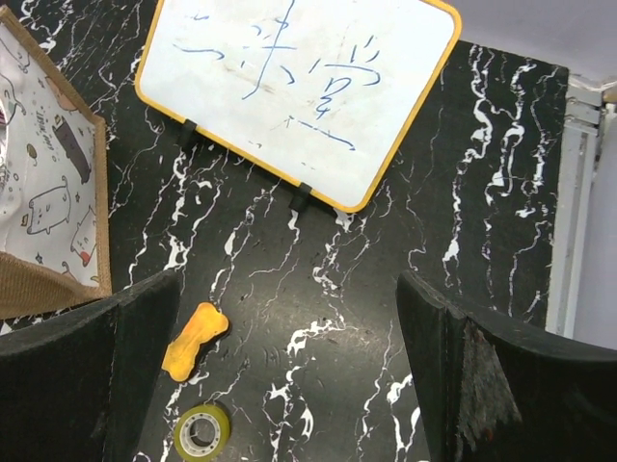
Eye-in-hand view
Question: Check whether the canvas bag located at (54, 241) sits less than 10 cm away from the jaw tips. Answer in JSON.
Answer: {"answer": false}

